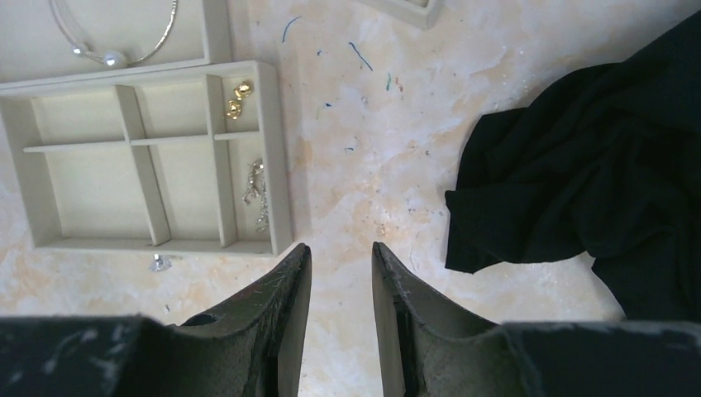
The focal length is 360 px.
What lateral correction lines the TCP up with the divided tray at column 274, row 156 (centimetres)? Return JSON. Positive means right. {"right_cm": -4.9}
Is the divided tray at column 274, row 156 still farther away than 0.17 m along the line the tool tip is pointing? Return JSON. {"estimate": false}
